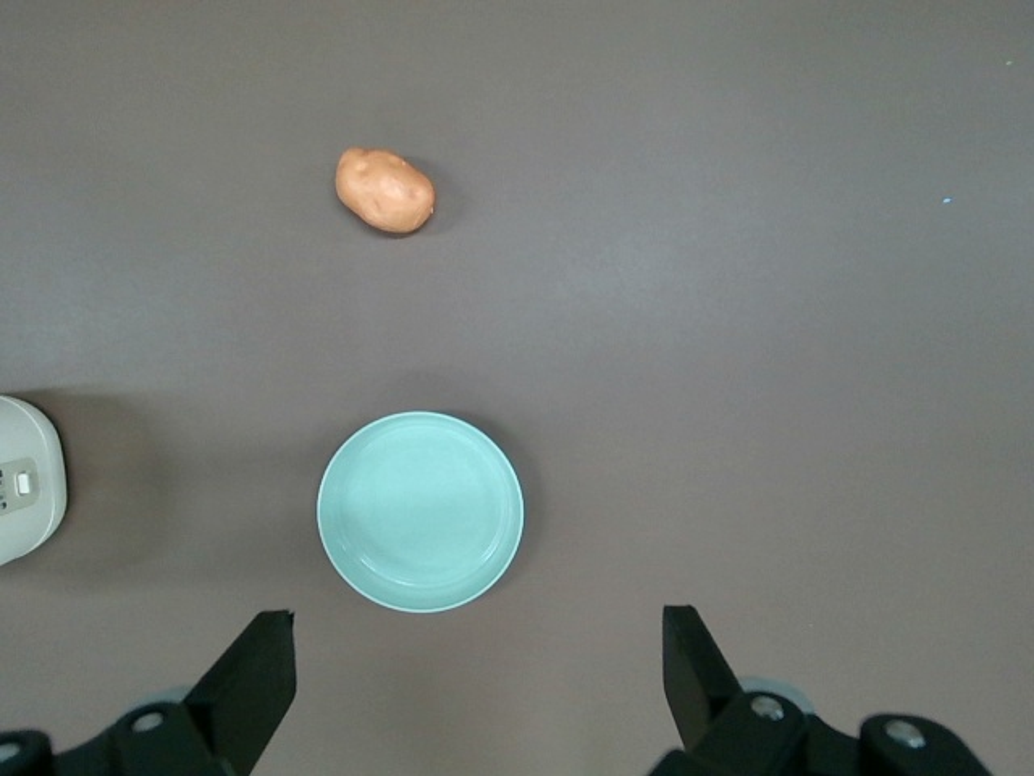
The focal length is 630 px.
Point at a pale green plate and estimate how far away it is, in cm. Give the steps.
Pixel: (420, 510)
Edge pixels: (347, 439), (492, 584)
Size in the image = sqrt((492 - 347)^2 + (584 - 439)^2) = 205 px
Actual size: about 20.0 cm
Depth = focal length * actual size / size in the image = 630 * 20.0 / 205 = 61.5 cm
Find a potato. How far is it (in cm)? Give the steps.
Pixel: (386, 191)
Edge pixels: (337, 167), (432, 214)
Size in the image = sqrt((432 - 337)^2 + (214 - 167)^2) = 106 px
Actual size: about 9.3 cm
Depth = focal length * actual size / size in the image = 630 * 9.3 / 106 = 55.3 cm
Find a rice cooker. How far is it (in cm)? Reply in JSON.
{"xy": [29, 479], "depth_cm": 55.3}
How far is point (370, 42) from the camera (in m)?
0.59
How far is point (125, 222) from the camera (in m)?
0.60
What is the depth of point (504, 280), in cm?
60.8
